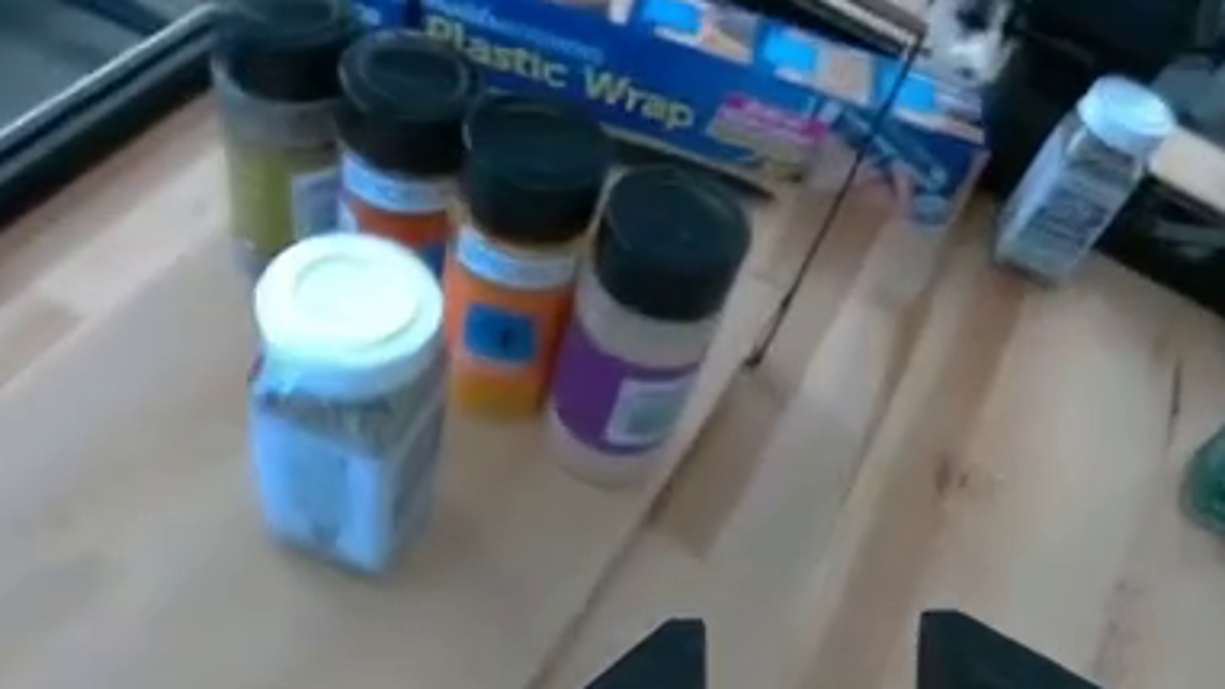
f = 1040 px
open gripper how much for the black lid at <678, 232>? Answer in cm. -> 4.1 centimetres
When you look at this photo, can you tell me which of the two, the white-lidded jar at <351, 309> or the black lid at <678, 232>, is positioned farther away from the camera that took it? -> the black lid
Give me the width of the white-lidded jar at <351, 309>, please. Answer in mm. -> 47 millimetres
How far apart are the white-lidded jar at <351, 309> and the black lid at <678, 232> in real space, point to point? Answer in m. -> 0.095 metres
